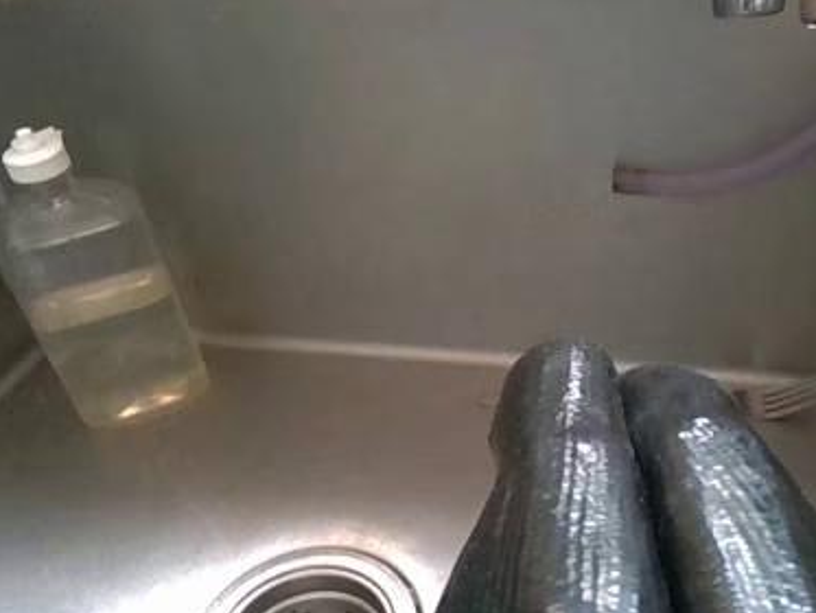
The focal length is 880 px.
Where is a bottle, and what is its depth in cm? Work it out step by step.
Pixel: (88, 287)
Opposite edges: (15, 130), (155, 410)
Apparent size = √((155 − 15)² + (410 − 130)²) = 313 px
Physical size ≈ 16.8 cm
Distance from the camera = focal length × physical size / apparent size = 880 × 16.8 / 313 = 47.2 cm
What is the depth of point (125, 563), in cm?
44.7
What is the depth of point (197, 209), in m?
0.52
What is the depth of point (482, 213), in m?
0.48
